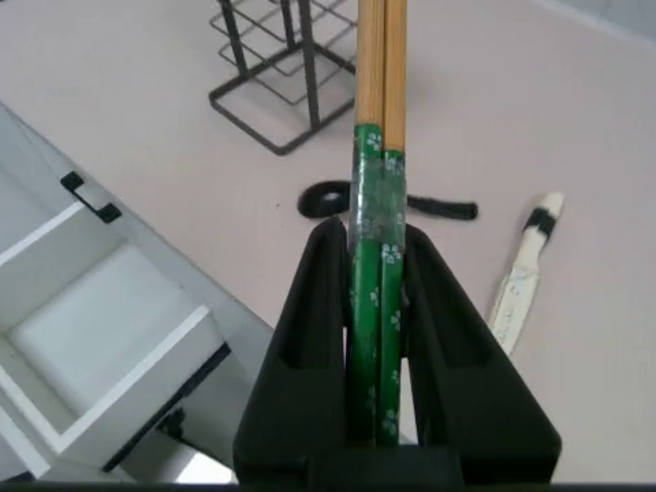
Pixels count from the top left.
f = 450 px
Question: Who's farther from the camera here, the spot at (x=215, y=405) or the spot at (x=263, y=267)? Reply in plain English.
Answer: The spot at (x=215, y=405) lies farther out.

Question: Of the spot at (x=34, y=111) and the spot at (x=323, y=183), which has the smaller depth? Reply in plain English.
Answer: Closer: the spot at (x=323, y=183)

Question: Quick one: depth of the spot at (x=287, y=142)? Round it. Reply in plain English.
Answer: That's 0.45 metres.

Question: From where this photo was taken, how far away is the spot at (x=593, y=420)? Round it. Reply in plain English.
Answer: Looks like 0.32 metres.

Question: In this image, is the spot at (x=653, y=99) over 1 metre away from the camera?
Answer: No

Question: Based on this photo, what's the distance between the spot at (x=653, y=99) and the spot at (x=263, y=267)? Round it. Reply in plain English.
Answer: About 0.50 metres.

